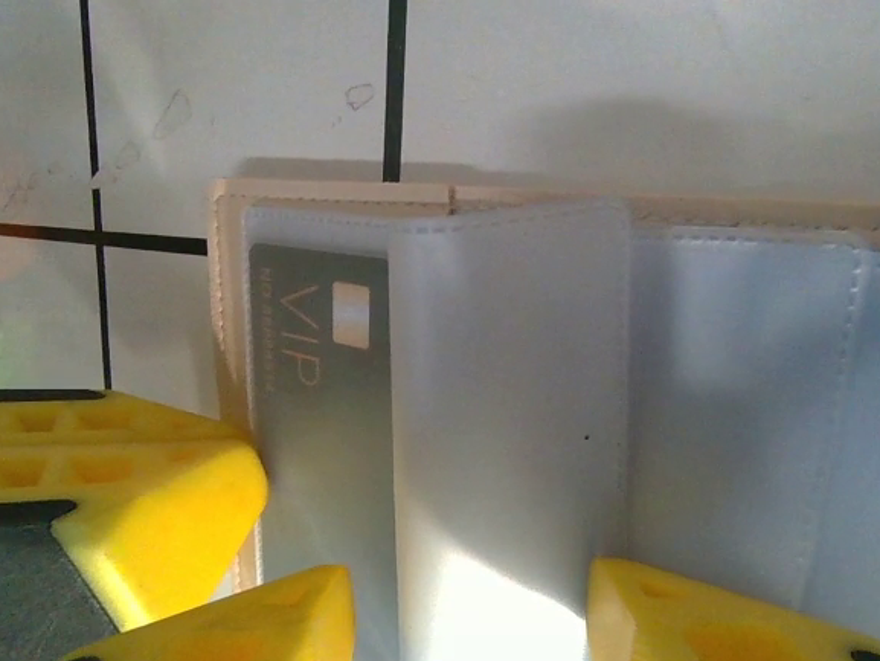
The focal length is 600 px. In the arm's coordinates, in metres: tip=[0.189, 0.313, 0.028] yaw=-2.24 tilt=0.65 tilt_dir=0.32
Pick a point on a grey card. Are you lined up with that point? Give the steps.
Grey card: pixel (321, 304)
Going straight down, the gripper lands at: (467, 595)
Offset right in the image ≈ -0.032 m
Offset up in the image ≈ 0.045 m
Image right, in the arm's axes = (cos(yaw), sin(yaw)) = (cos(-2.24), sin(-2.24)) = (-0.620, -0.784)
Image up, in the arm's axes = (-sin(yaw), cos(yaw)) = (0.784, -0.620)
Move = offset right * image right + offset up * image up = -0.032 * (-0.620, -0.784) + 0.045 * (0.784, -0.620) = (0.055, -0.003) m
Goal = tip + move = (0.189, 0.313) + (0.055, -0.003) = (0.244, 0.310) m
Distance to move = sqrt(0.055^2 + (-0.003)^2) = 0.055 m
Lined up (within 0.02 m)? 0.055 >= 0.02, so no
